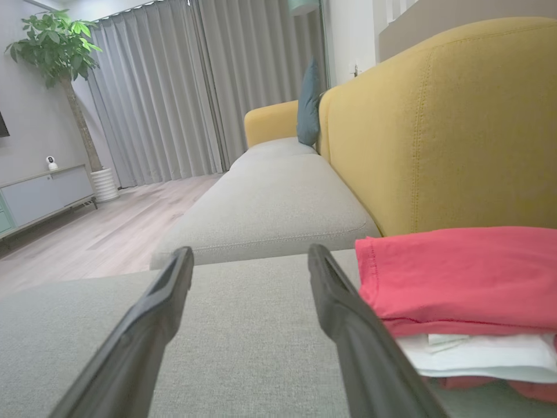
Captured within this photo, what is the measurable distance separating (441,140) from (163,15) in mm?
3914

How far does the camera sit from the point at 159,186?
3.571 meters

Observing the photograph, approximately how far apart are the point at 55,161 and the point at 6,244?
3.620 ft

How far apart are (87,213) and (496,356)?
3.369 meters

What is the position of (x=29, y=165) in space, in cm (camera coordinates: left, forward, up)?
(239.2, 251.0, 43.0)

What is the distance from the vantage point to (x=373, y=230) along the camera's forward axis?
653 mm

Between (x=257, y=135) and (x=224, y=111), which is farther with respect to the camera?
(x=224, y=111)

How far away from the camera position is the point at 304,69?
349.8 centimetres

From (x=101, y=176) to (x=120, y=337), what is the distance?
365.0cm

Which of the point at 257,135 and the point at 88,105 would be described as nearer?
the point at 257,135

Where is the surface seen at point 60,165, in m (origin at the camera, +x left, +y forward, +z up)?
(2.359, 2.872, 0.486)

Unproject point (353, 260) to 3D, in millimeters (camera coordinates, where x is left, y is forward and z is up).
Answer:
(-105, 412, -74)

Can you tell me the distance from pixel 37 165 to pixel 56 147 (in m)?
0.360

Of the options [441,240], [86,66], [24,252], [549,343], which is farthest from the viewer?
[86,66]

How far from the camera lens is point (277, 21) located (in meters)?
3.374

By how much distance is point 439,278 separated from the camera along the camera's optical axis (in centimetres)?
25.1

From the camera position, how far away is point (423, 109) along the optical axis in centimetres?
50.5

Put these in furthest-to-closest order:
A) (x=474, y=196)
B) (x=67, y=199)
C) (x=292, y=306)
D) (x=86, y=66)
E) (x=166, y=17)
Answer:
1. (x=166, y=17)
2. (x=86, y=66)
3. (x=67, y=199)
4. (x=474, y=196)
5. (x=292, y=306)

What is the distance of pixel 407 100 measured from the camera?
52.8 cm

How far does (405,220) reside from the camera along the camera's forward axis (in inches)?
22.90

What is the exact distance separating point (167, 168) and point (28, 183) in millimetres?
1864

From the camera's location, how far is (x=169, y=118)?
3.669 metres

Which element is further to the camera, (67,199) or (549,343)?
(67,199)
